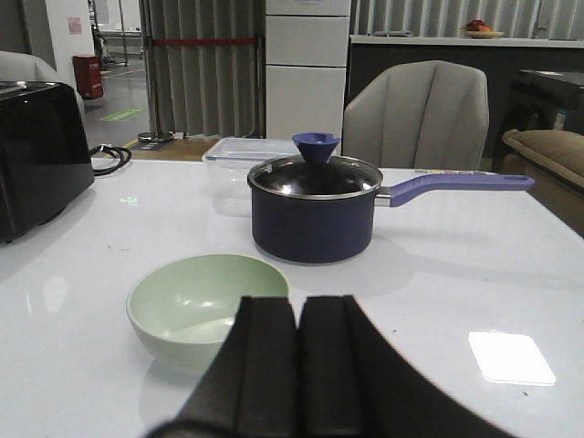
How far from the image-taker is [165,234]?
2.029ft

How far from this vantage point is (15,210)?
563mm

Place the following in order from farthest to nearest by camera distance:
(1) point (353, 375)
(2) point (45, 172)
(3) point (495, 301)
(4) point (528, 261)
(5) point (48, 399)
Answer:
(2) point (45, 172)
(4) point (528, 261)
(3) point (495, 301)
(5) point (48, 399)
(1) point (353, 375)

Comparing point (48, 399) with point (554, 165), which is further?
point (554, 165)

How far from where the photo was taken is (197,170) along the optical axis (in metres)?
0.885

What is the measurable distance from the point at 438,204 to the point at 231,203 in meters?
0.339

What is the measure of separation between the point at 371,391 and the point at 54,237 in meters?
0.615

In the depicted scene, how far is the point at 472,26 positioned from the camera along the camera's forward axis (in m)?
3.428

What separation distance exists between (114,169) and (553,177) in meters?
1.266

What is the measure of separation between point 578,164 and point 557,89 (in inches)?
26.35

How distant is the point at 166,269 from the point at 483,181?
1.226 feet

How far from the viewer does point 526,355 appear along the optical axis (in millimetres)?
405

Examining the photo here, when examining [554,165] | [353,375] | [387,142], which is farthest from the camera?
[387,142]

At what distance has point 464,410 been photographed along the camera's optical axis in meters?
0.072

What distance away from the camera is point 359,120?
1597 millimetres

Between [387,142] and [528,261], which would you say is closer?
[528,261]

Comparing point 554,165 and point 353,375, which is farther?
point 554,165

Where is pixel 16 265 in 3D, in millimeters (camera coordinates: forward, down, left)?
(530, 66, 318)

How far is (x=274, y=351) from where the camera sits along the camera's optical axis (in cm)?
8.9

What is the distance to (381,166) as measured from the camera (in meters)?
1.653

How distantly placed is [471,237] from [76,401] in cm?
51.5

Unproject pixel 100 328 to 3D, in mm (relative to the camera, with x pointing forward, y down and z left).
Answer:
(427, 113, 177)

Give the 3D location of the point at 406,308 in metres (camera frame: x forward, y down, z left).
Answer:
(0.465, 0.104, -0.121)
